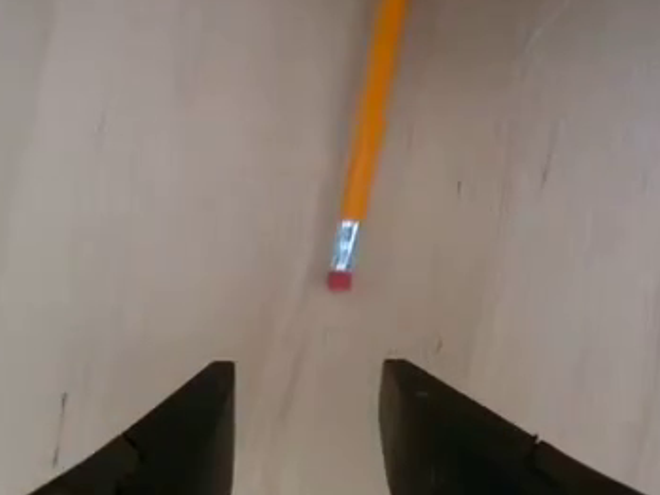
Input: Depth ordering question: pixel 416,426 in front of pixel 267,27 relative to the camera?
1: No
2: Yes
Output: 2
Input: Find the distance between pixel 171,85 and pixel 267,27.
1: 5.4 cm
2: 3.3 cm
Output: 2
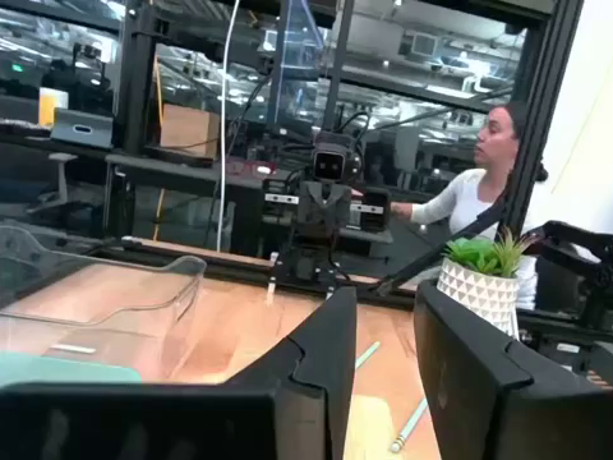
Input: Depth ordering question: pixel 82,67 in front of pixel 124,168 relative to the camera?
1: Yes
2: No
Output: 2
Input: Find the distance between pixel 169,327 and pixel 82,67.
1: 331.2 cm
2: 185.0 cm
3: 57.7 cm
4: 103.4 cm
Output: 1
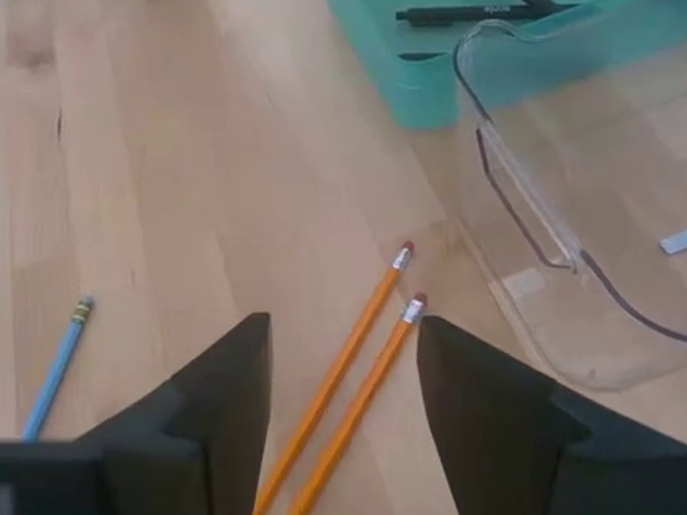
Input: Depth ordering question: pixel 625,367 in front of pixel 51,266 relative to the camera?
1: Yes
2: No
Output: 1
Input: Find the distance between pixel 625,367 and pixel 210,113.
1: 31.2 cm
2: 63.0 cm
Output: 1
